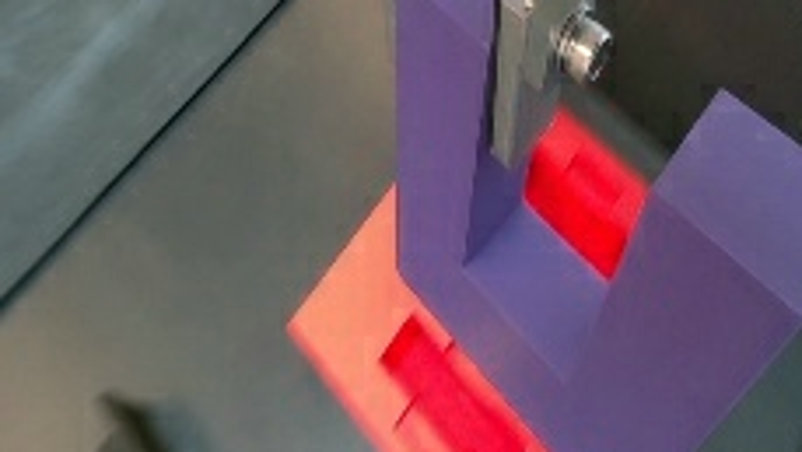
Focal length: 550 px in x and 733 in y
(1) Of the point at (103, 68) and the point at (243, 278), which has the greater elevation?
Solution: The point at (103, 68) is higher.
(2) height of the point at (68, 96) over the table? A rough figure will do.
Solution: It's 5 cm up.
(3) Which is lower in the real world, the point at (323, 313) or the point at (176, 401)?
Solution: The point at (176, 401) is lower.
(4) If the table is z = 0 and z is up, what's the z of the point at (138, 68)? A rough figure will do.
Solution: Its height is 4 cm.
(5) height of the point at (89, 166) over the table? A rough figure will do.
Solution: Its height is 2 cm.
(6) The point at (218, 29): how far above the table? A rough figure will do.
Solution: It's 2 cm up.
